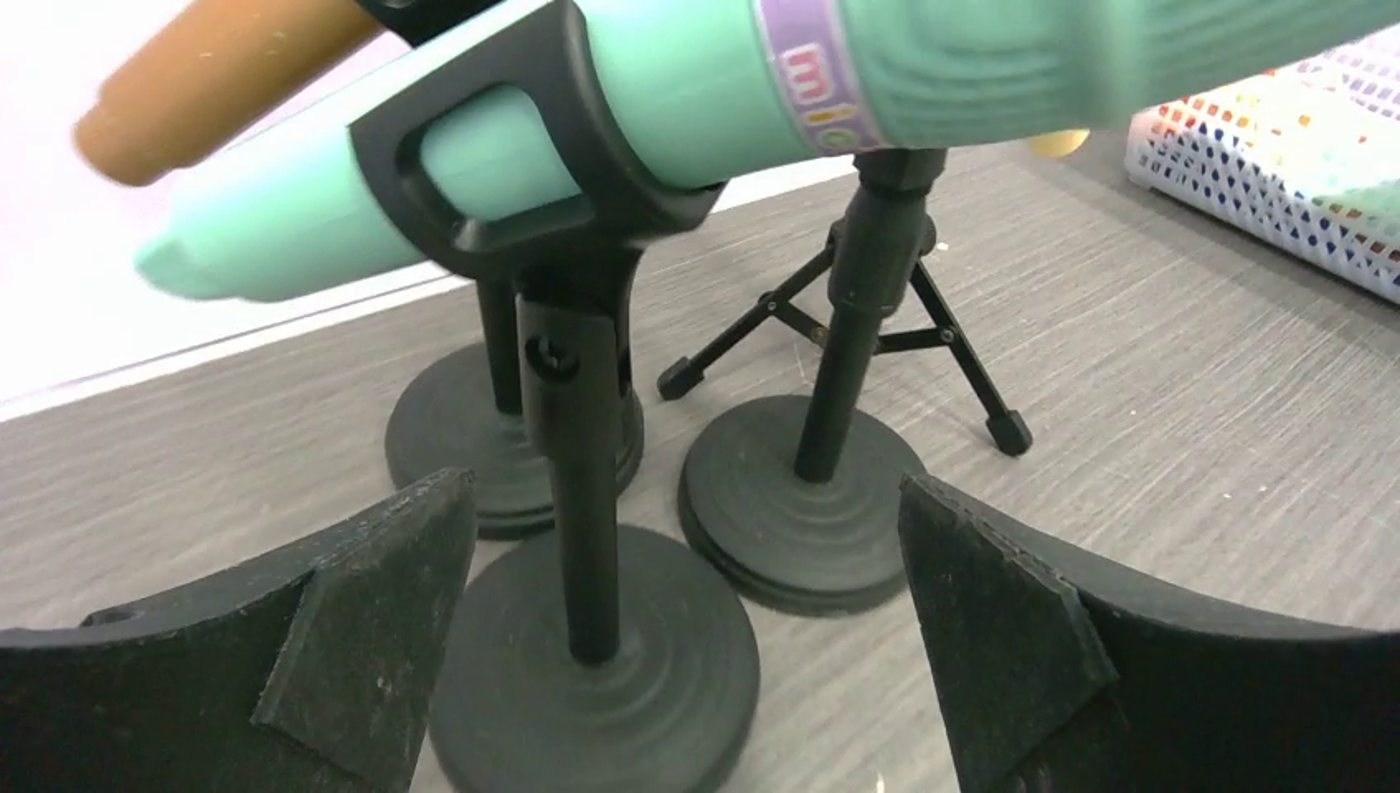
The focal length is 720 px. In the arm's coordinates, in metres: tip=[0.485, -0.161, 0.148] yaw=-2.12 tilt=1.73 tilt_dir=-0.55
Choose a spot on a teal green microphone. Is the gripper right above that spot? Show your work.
Teal green microphone: pixel (750, 83)
Spot straight below the gripper: (687, 486)
Error right in the image ≈ 0.006 m
Error up in the image ≈ -0.013 m, ignoring height (the point only appears above the landing spot because of the viewpoint)
Image right, in the arm's axes = (cos(yaw), sin(yaw)) = (cos(-2.12), sin(-2.12)) = (-0.522, -0.853)
Image up, in the arm's axes = (-sin(yaw), cos(yaw)) = (0.853, -0.522)
Move = error right · image right + error up · image up = 0.006 · (-0.522, -0.853) + (-0.013) · (0.853, -0.522) = (-0.014, 0.002) m
New position = tip + move = (0.485, -0.161) + (-0.014, 0.002) = (0.471, -0.159) m
Length of the move = √((-0.014)² + 0.002²) = 0.014 m
Lined up (within 0.02 m)? 0.014 < 0.02, so yes
